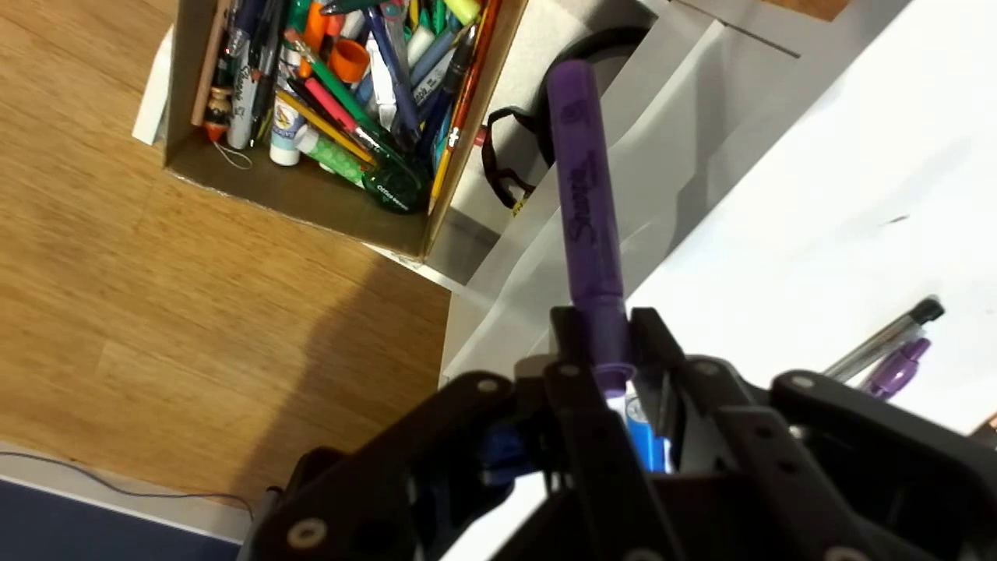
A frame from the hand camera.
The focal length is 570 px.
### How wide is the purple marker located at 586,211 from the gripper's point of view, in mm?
16 millimeters

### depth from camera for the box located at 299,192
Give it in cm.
45.2 centimeters

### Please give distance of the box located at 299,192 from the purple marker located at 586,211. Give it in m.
0.339 meters

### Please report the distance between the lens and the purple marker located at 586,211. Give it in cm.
17.3 centimeters

